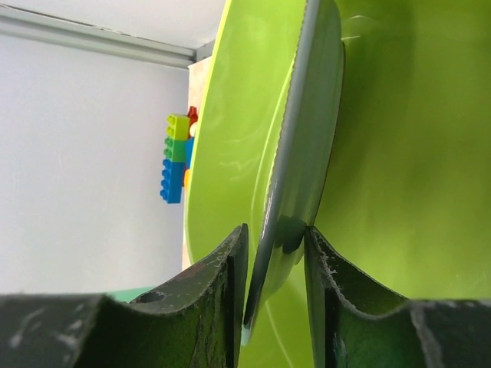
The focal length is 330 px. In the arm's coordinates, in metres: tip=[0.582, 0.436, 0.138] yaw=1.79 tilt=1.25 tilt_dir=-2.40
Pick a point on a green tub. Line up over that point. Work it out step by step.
Green tub: at (464, 211)
Spot straight below the gripper: (411, 228)
Gap right in the picture ~ 0.033 m
Gap up in the picture ~ 0.011 m
Picture right, in the arm's axes = (cos(yaw), sin(yaw)) = (cos(1.79), sin(1.79)) = (-0.217, 0.976)
Picture up, in the arm's axes = (-sin(yaw), cos(yaw)) = (-0.976, -0.217)
Move = gap right * picture right + gap up * picture up = 0.033 * (-0.217, 0.976) + 0.011 * (-0.976, -0.217) = (-0.018, 0.030) m
Goal = tip + move = (0.582, 0.436) + (-0.018, 0.030) = (0.564, 0.466) m
Distance to move = sqrt((-0.018)**2 + 0.030**2) = 0.035 m
Lined up before the move (within 0.02 m)? 0.035 >= 0.02, so no
